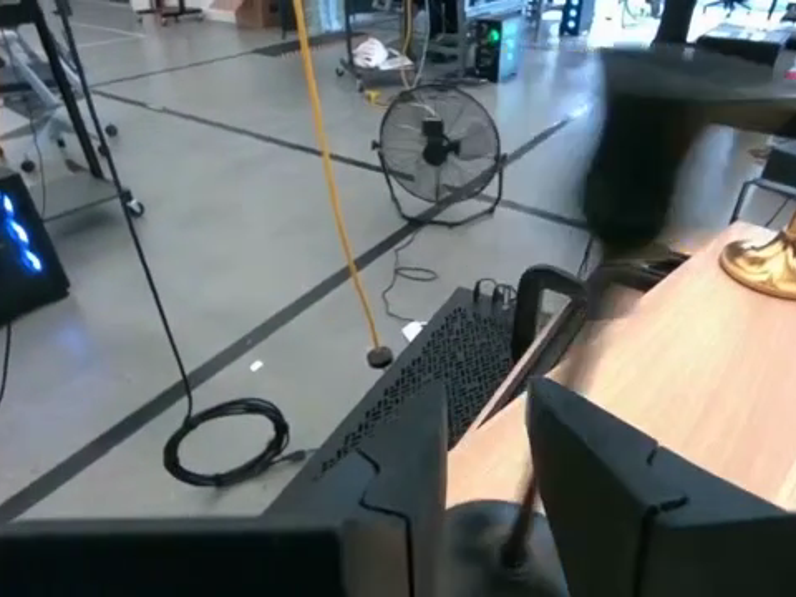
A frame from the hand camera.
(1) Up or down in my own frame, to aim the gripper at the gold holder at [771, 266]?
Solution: down
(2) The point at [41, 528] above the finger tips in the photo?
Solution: no
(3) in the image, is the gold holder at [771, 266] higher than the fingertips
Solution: yes
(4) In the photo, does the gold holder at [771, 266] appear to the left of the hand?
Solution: no
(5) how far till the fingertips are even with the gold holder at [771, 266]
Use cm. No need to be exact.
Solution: around 23 centimetres
